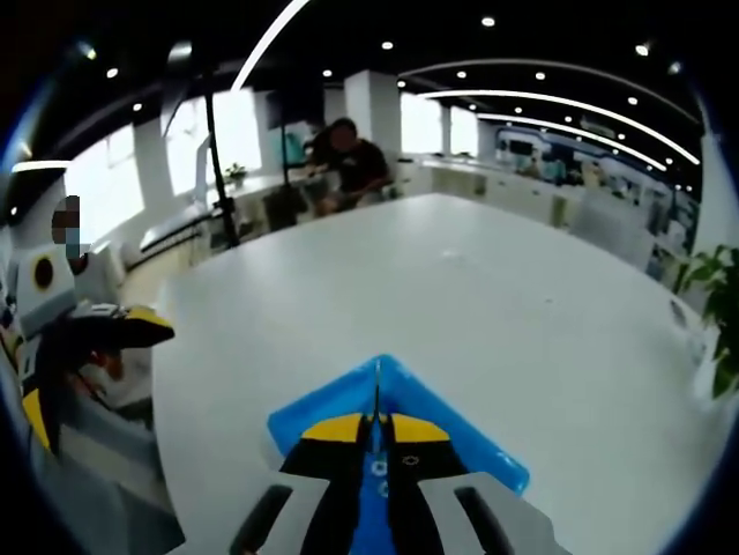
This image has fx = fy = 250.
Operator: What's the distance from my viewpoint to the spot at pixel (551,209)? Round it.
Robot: Approx. 174 cm
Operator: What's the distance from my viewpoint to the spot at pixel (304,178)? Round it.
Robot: Approx. 188 cm
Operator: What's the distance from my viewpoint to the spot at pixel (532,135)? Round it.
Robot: Approx. 360 cm
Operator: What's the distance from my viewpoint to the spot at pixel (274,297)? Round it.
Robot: Approx. 40 cm
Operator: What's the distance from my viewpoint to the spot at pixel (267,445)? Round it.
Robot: Approx. 19 cm
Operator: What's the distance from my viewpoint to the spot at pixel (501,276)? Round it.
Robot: Approx. 43 cm
